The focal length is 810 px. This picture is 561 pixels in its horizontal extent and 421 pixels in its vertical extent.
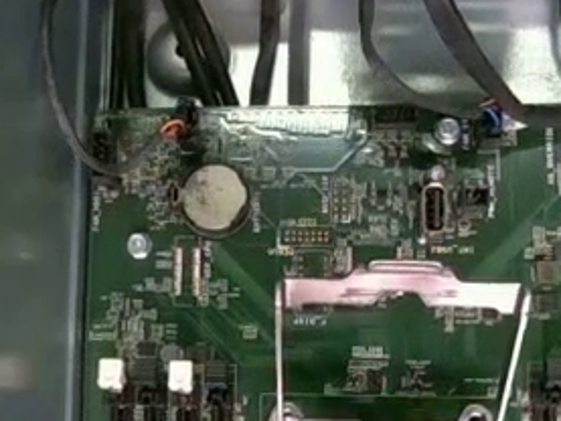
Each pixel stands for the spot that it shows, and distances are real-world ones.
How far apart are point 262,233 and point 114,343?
0.056 metres

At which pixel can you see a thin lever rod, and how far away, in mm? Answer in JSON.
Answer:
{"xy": [280, 343], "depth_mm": 231}

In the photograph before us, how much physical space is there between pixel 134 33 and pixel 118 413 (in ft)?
0.419

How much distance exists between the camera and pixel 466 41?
0.668ft

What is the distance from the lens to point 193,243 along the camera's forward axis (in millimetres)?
248

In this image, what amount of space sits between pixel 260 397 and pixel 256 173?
6.9cm

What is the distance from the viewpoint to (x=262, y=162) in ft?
0.827

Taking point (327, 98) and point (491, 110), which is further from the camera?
point (327, 98)

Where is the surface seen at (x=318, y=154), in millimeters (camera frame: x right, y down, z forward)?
(12, -17, 252)

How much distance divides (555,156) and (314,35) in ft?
0.287

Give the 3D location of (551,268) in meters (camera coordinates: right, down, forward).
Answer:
(0.080, 0.017, 0.238)

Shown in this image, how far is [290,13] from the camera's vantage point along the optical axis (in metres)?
0.278

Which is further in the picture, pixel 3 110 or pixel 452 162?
pixel 452 162

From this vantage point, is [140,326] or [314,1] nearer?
[140,326]

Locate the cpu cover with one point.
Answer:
[404,280]

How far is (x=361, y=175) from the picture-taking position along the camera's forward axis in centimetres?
25.0

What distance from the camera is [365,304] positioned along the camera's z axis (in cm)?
23.9

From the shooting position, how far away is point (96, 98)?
0.874ft

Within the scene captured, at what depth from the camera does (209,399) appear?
0.233 metres
